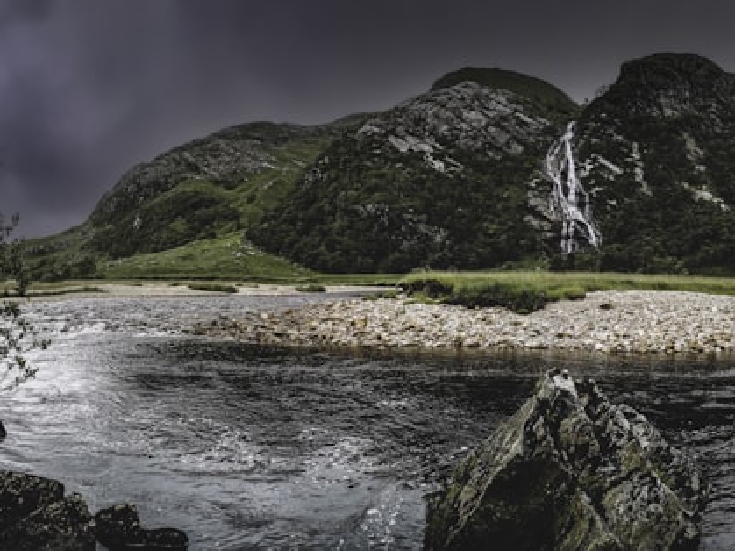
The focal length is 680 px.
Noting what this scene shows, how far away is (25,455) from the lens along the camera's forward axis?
47.5ft

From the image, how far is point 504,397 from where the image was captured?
18453mm

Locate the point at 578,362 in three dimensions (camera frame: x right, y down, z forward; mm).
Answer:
(7742, 3168, 24141)

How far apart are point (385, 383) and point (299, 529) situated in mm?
11021

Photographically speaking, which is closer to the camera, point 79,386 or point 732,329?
point 79,386

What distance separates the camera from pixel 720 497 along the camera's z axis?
1041 centimetres

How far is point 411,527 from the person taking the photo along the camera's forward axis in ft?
32.9

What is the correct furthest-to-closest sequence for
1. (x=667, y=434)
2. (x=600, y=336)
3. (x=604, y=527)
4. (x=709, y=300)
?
(x=709, y=300)
(x=600, y=336)
(x=667, y=434)
(x=604, y=527)

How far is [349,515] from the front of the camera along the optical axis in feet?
35.0

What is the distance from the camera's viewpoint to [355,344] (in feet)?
101

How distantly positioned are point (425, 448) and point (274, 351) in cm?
1673

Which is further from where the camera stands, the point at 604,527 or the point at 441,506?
the point at 441,506

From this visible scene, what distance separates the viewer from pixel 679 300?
119 feet

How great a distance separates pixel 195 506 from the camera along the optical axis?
11305 mm

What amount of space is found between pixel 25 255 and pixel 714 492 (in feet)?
46.6

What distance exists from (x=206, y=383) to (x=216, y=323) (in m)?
18.0

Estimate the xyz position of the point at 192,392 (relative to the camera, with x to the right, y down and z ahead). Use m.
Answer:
(-5.22, 3.54, 20.88)

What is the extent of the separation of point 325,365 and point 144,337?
1528 cm

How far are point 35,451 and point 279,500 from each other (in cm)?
641

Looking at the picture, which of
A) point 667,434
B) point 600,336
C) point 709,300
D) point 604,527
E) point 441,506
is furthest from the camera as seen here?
point 709,300

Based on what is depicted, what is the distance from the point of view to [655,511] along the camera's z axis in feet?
26.4

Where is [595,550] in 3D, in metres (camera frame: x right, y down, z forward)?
(2.57, 3.07, 7.40)

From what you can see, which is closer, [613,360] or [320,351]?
[613,360]
